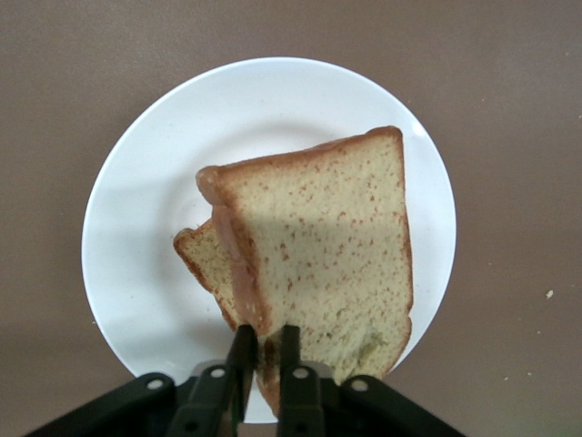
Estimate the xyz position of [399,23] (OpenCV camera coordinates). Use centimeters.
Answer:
(7.0, -12.9, 23.0)

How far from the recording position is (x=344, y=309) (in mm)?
168

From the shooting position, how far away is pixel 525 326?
0.310 m

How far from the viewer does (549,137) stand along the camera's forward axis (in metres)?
0.275

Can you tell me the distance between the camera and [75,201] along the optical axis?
20.7cm

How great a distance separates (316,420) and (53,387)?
220 millimetres

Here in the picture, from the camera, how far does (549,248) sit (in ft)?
0.979

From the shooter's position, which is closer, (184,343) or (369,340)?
(369,340)

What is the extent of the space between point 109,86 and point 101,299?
0.120 metres

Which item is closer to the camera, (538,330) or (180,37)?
(180,37)

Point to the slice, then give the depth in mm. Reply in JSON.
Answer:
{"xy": [327, 247], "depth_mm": 160}

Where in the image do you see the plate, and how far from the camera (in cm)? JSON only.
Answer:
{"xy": [145, 228], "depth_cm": 19.7}

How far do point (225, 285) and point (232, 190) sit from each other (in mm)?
91

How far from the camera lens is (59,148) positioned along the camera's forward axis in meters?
0.200

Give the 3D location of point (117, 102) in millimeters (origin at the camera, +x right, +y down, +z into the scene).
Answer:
(-101, -68, 202)

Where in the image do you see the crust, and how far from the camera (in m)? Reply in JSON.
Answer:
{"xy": [265, 344], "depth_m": 0.153}

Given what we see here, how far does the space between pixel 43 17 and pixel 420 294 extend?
27.8 cm

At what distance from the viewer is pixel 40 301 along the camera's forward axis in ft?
0.703

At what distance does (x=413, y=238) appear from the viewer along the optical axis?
0.775 ft

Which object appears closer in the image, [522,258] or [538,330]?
[522,258]
